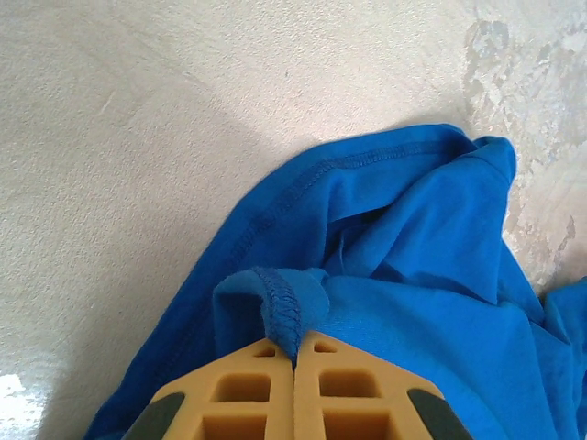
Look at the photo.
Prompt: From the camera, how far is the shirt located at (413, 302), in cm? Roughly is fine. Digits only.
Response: 21

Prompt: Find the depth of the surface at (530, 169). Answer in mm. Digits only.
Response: 318

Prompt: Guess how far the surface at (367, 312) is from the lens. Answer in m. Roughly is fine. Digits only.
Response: 0.18

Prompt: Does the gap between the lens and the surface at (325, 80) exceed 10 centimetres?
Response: yes

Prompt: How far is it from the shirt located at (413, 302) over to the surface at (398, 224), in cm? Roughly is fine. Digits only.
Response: 5

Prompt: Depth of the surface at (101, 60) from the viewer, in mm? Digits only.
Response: 125

